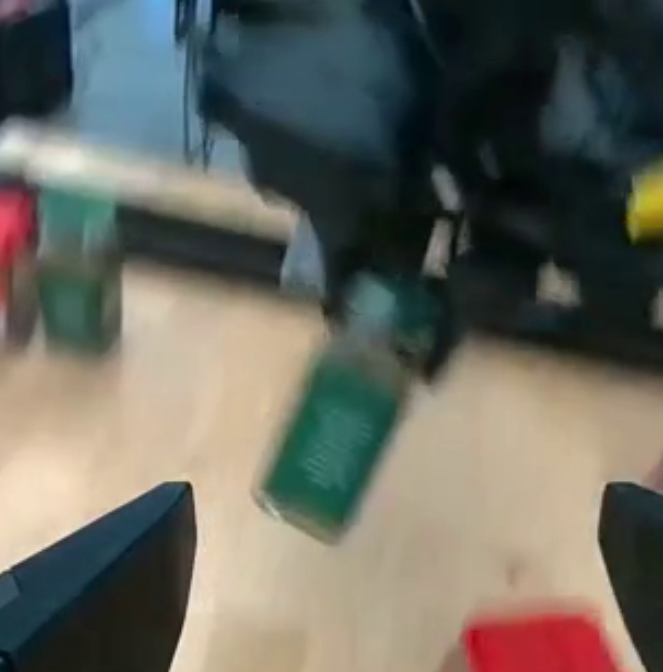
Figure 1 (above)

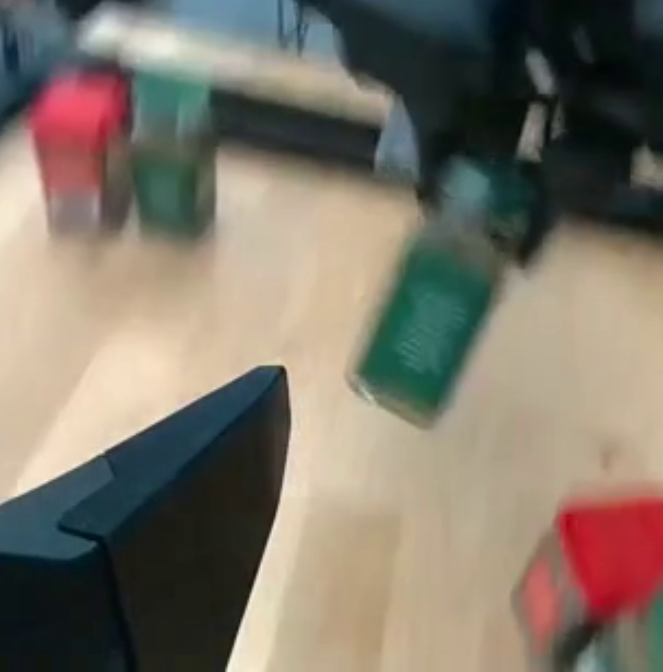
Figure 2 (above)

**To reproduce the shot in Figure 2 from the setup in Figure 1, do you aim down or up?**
Down

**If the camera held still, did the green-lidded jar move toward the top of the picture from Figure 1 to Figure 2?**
Yes

